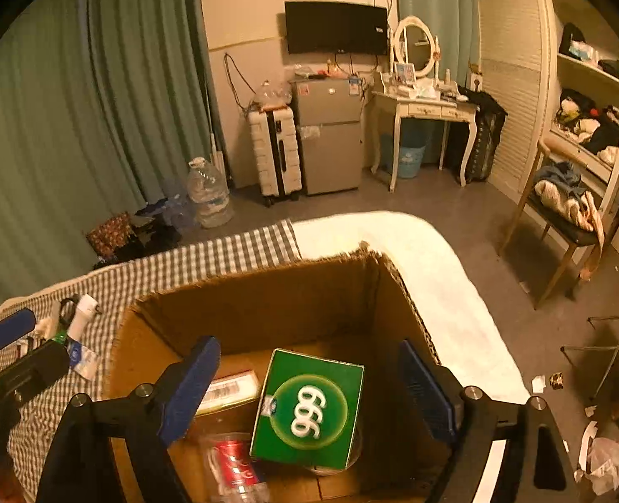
Input: How far does the point at column 375, row 100 lie from the point of view of this shot?
A: 3317 millimetres
B: 1622 millimetres
Output: B
Input: How do the point at column 240, row 247 and the point at column 298, row 335 compare, which is closer to the camera?
A: the point at column 298, row 335
B: the point at column 240, row 247
Output: A
Input: How far is the point at column 298, row 335 located from the point at column 318, row 483?
A: 308 millimetres
B: 190 millimetres
Output: B
Input: What's the camera's distance to the point at column 143, row 152?
A: 3587 millimetres
B: 5228 millimetres
C: 1689 millimetres
D: 2462 millimetres
Output: C
Input: Please compare the point at column 396, row 320 and the point at column 476, row 353 and say which is nearer to the camera.
A: the point at column 396, row 320
B: the point at column 476, row 353
Output: A
Input: From this vantage point, how far off is the point at column 318, row 483?
A: 92 millimetres
B: 197 millimetres
Output: B
Input: If you stretched a string from the point at column 240, row 247 straight to the point at column 476, row 353, how long would it be?
A: 243 millimetres
B: 445 millimetres
Output: B
